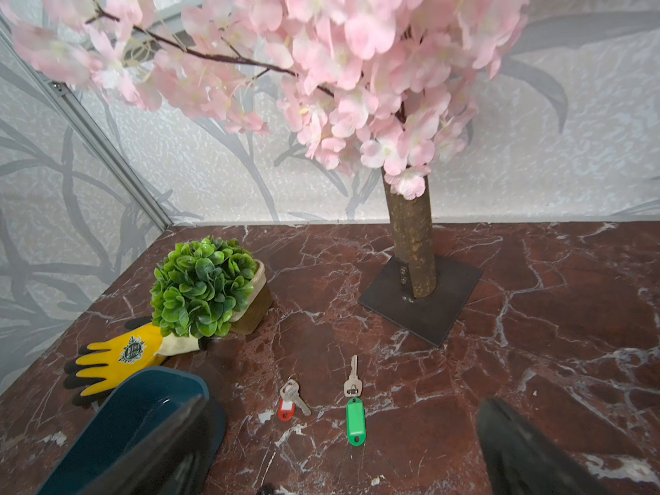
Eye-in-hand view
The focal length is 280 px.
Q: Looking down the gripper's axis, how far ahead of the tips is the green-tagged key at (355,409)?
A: 16.2 centimeters.
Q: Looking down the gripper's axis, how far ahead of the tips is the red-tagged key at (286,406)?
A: 17.9 centimeters.
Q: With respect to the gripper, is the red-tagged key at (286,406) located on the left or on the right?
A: Left.
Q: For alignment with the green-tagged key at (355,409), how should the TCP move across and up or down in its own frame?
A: 1.1 centimeters to the right, 23.0 centimeters down.
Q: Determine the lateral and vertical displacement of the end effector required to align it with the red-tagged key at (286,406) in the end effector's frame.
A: 7.9 centimeters to the left, 24.8 centimeters down.
